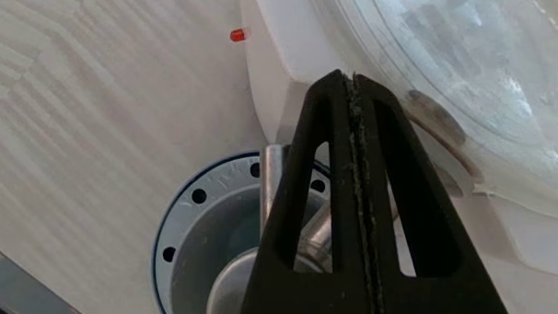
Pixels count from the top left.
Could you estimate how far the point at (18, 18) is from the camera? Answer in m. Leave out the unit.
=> 0.380
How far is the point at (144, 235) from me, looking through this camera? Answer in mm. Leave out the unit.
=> 372
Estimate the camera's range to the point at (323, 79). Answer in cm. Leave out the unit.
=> 12.9
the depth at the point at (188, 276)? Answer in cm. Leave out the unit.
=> 32.3
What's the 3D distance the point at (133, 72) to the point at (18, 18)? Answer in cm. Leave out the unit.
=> 8.2
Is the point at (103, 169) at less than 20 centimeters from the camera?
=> no
